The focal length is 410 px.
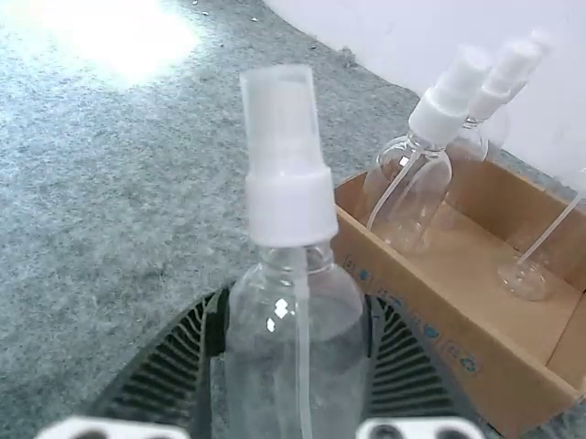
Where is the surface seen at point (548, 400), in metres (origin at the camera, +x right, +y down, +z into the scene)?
(0.115, 0.084, 0.193)

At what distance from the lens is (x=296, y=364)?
0.379ft

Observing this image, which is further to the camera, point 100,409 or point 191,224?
point 191,224

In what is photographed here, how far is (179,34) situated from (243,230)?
0.366 metres

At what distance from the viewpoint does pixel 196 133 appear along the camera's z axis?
0.374 meters

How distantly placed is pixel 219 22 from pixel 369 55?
8.75 inches

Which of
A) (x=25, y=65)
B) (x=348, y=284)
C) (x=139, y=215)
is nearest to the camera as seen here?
(x=348, y=284)

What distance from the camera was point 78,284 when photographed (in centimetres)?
23.7

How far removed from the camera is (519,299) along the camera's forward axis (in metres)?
0.309

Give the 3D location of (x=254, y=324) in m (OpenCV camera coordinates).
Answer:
(-0.014, 0.030, 0.117)

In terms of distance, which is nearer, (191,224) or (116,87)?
(191,224)

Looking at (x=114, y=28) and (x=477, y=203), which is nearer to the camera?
(x=477, y=203)

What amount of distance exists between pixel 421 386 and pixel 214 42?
0.547m

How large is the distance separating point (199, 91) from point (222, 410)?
34.5 centimetres

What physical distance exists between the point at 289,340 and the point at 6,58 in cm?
45.3

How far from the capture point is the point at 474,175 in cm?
34.0

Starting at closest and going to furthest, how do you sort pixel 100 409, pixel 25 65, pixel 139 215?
pixel 100 409
pixel 139 215
pixel 25 65

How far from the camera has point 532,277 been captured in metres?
0.328

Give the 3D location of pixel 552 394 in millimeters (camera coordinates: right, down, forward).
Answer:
(115, 80, 190)

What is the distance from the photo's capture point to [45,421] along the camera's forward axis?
0.182 metres

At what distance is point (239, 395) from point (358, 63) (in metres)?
0.551

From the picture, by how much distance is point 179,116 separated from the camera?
1.279 ft

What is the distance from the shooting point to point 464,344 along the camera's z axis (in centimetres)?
21.5
